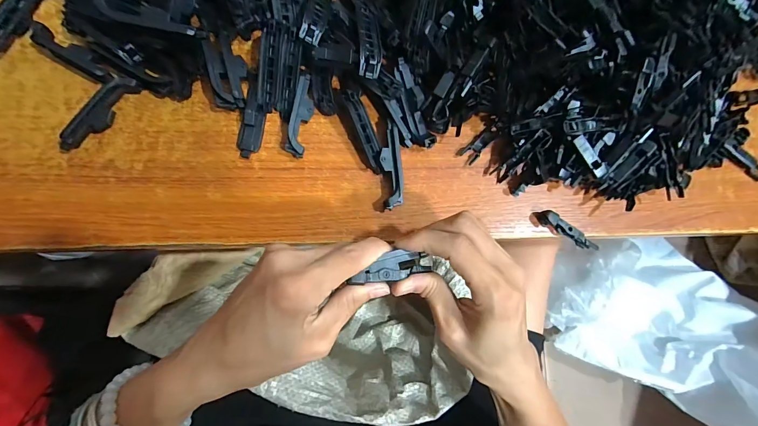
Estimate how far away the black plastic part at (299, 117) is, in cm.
29.0
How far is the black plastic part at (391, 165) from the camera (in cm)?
28.9
